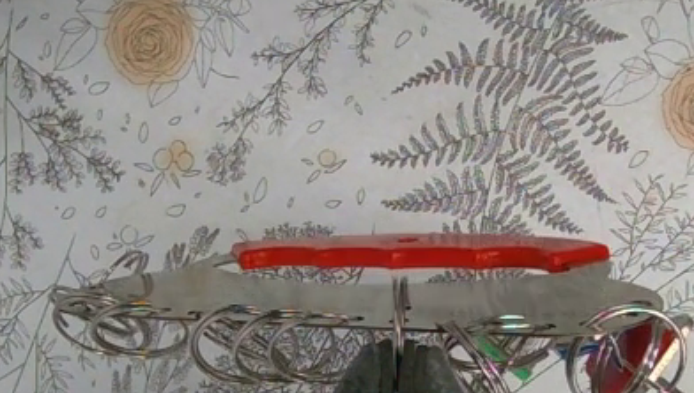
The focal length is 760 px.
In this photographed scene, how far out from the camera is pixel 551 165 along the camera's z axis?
312 mm

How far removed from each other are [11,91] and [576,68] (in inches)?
9.64

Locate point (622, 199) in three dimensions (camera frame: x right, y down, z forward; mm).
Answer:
(114, 1, 306)

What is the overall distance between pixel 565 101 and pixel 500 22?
0.042m

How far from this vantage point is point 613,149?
30.7 centimetres

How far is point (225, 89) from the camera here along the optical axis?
33.7 cm

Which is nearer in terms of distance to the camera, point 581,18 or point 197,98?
point 581,18

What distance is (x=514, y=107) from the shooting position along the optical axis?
12.39 inches

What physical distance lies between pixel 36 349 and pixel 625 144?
0.898ft

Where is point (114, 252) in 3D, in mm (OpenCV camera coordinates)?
(-102, 25, 345)

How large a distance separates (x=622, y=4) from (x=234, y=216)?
0.604 ft

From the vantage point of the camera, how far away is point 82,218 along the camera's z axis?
0.348 meters

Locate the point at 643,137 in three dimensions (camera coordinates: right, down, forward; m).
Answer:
(0.122, -0.024, 0.305)

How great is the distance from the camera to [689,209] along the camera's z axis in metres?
0.301

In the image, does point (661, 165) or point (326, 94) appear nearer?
point (661, 165)

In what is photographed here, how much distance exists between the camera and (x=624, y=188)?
306 mm

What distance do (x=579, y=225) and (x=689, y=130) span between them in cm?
5.9

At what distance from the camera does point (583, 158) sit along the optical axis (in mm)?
309

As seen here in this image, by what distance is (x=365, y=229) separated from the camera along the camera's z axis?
0.325 meters

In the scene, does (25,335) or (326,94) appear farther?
(25,335)

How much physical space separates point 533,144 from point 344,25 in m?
0.093
